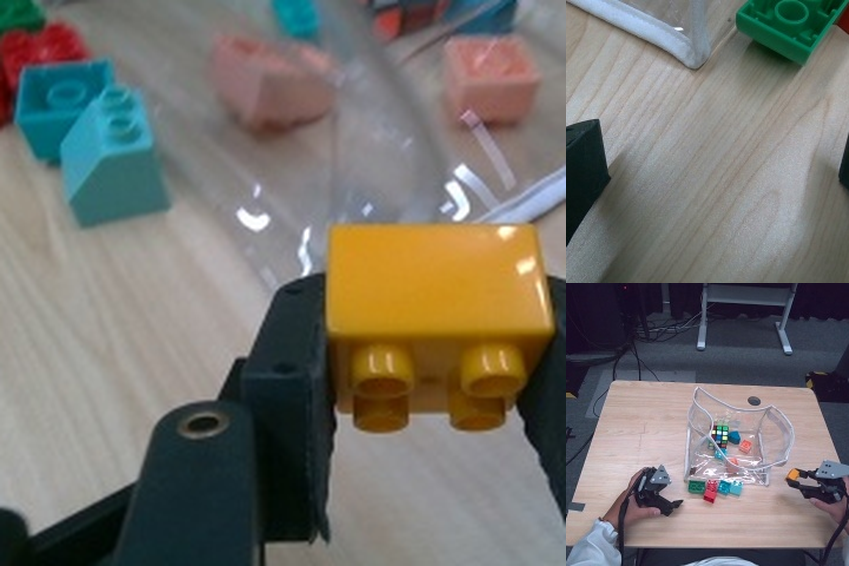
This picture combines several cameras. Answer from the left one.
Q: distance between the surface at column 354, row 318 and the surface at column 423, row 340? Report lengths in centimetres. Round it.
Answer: 1 centimetre.
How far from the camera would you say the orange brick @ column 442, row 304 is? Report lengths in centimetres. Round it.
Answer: 7 centimetres.
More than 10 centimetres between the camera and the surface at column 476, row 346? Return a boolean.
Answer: False
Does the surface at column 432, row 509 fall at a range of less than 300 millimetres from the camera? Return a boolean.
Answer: True
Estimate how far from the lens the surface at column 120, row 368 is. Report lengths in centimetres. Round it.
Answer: 18 centimetres.
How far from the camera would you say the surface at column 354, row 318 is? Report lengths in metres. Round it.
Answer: 0.07 metres.
